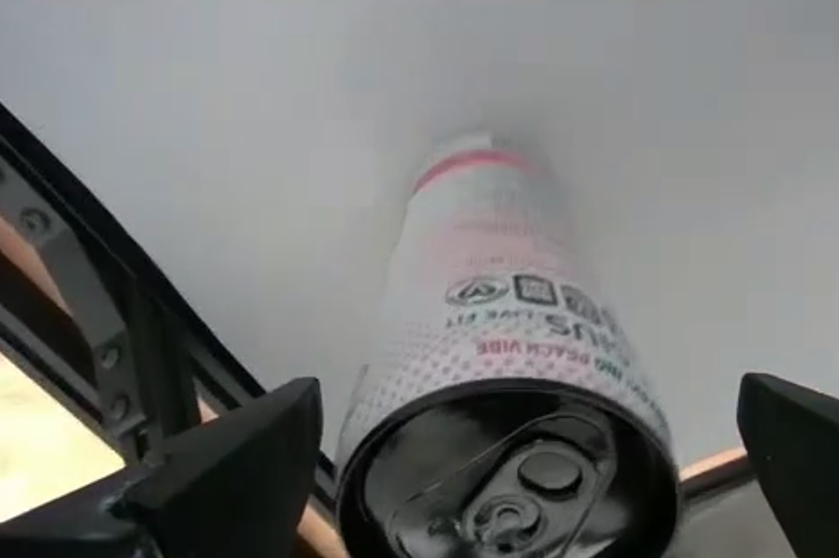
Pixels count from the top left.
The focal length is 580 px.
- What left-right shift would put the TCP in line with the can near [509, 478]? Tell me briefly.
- 0.3 centimeters to the left, roughly.
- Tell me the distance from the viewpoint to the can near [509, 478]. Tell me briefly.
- The can near [509, 478] sits about 9.0 centimeters away.
